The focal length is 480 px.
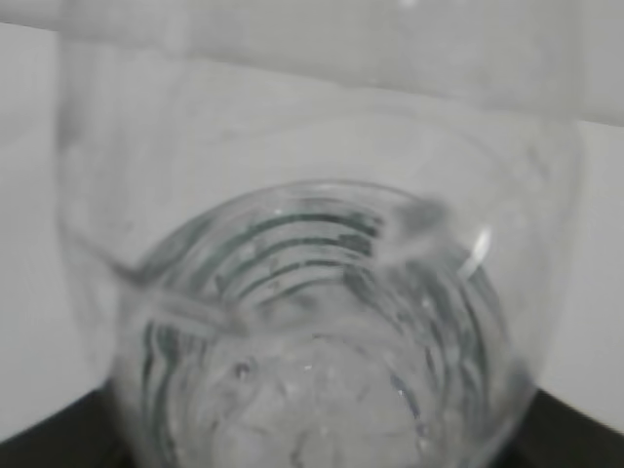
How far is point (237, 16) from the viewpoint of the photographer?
507 mm

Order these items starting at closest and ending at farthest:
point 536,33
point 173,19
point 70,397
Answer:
point 70,397, point 536,33, point 173,19

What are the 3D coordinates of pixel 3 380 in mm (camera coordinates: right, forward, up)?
(-147, 228, -78)

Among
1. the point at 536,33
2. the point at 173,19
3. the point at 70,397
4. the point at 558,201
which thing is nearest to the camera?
the point at 70,397

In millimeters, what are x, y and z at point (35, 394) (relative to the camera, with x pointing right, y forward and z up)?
(-129, 223, -82)

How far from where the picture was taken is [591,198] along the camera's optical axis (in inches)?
13.65

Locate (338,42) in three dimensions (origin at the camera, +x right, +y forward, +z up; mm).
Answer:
(25, 486, 176)

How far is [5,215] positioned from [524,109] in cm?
43.9

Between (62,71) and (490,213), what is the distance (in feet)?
1.49

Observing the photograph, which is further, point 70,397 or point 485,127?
point 485,127

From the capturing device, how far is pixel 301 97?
1.556ft

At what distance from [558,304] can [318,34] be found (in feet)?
1.14

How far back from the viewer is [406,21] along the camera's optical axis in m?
0.45

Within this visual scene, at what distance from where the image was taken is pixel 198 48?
0.55m

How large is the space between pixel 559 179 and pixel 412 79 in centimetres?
18.3

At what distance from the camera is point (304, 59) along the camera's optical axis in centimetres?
50.9

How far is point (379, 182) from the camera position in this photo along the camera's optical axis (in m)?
0.35

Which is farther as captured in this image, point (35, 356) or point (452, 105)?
point (452, 105)

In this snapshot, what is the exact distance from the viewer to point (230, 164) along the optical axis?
369 millimetres

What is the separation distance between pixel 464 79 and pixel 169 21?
1.076 ft

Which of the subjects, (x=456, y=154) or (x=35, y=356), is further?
(x=456, y=154)

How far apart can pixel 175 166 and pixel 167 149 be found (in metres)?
0.02

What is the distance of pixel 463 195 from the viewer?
344mm
